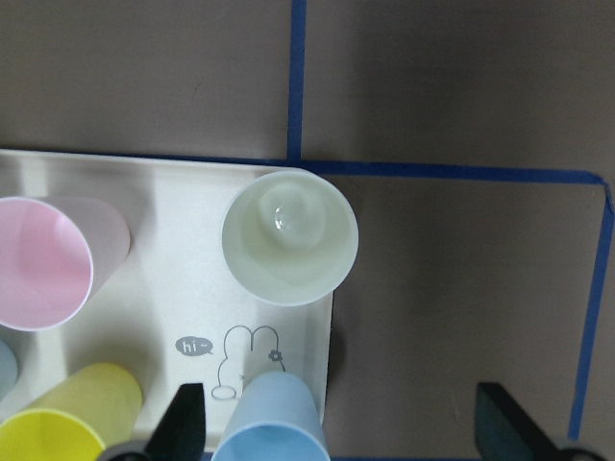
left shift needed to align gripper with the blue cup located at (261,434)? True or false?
True.
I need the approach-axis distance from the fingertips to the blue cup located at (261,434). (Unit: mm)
175 millimetres.
